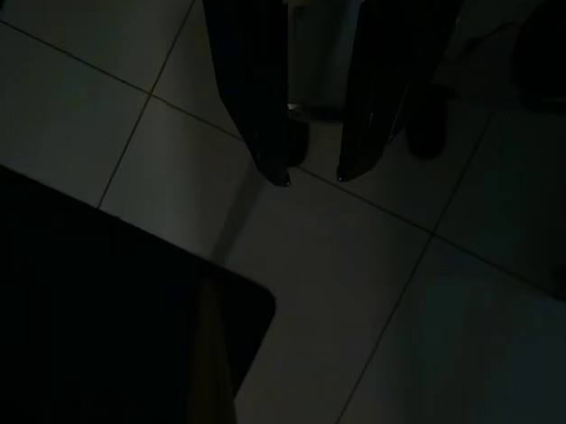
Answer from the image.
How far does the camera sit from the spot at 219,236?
Roughly 66.3 cm
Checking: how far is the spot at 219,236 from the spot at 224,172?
Roughly 11.8 cm
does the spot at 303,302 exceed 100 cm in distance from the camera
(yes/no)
No
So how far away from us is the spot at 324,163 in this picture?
Roughly 65.4 cm
